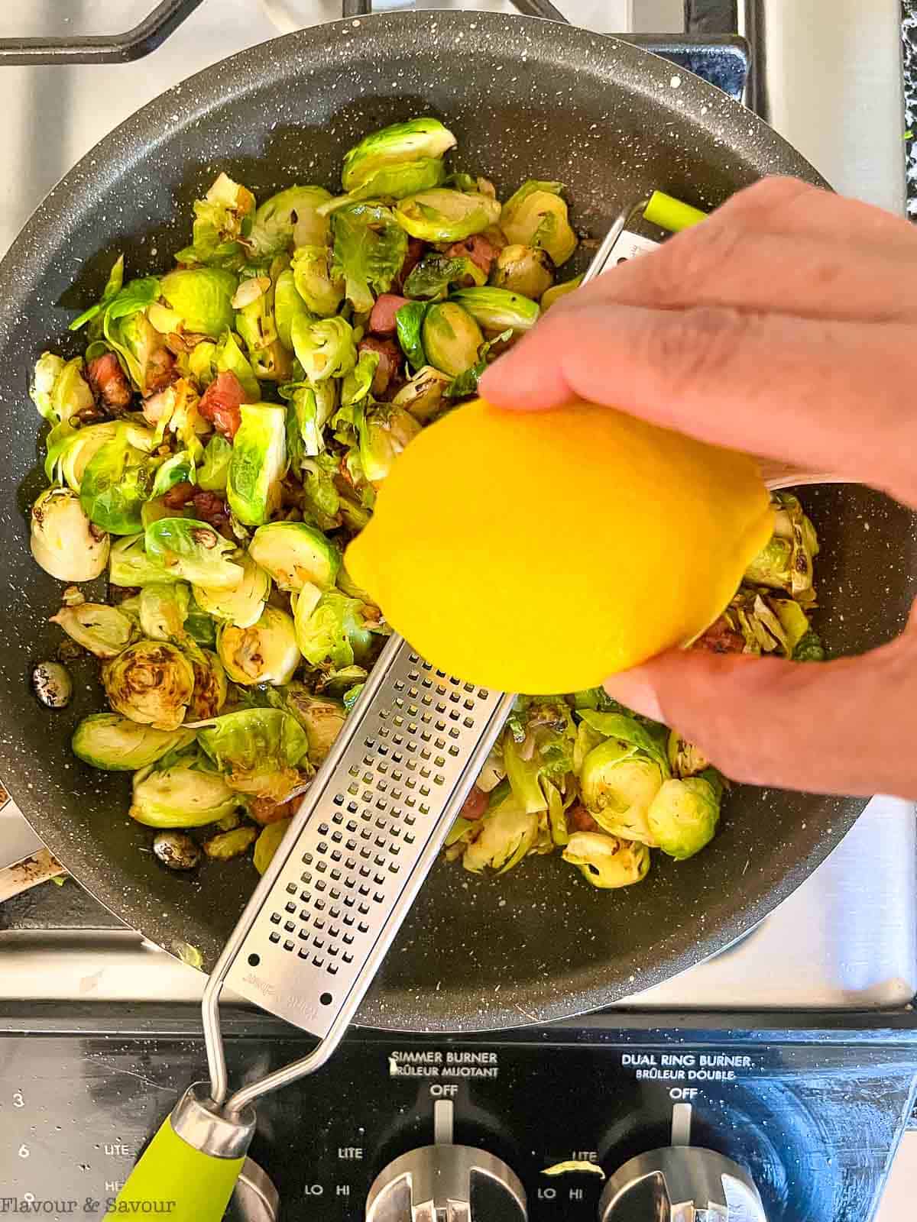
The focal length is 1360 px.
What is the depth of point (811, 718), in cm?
27.4
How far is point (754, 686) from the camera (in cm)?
28.7
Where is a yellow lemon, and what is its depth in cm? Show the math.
Location: (558, 543)
Edges: (345, 561), (770, 521)
Size in pixels = √((770 − 345)² + (561 − 521)²) = 427 px
Physical size ≈ 9.5 cm
Depth = focal length × physical size ÷ size in pixels = 1360 × 9.5 ÷ 427 = 30.3 cm
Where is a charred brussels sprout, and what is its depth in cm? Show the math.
Location: (66, 538)
Edges: (42, 493), (91, 580)
Size in pixels = √((91 − 42)² + (580 − 493)²) = 100 px
Physical size ≈ 2.9 cm
Depth = focal length × physical size ÷ size in pixels = 1360 × 2.9 ÷ 100 = 39.4 cm
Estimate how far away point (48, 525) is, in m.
0.39
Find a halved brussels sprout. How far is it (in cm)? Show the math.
Location: (124, 742)
Edges: (70, 741), (192, 742)
Size in pixels = √((192 − 70)² + (742 − 741)²) = 122 px
Physical size ≈ 3.5 cm
Depth = focal length × physical size ÷ size in pixels = 1360 × 3.5 ÷ 122 = 39.0 cm
